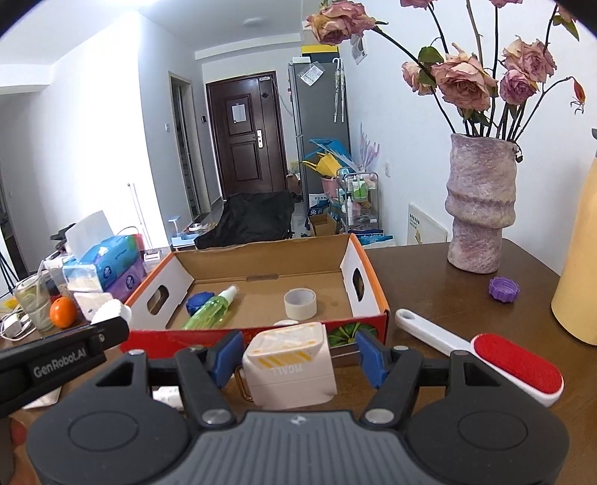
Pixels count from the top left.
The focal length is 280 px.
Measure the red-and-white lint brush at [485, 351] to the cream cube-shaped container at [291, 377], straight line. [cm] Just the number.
24.9
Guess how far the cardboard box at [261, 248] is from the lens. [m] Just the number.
0.473
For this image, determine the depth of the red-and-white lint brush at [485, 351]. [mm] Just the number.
244
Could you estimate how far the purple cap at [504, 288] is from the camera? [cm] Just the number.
34.8
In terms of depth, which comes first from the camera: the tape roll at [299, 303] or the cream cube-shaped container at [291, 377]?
cream cube-shaped container
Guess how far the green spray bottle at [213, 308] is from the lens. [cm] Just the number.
37.7
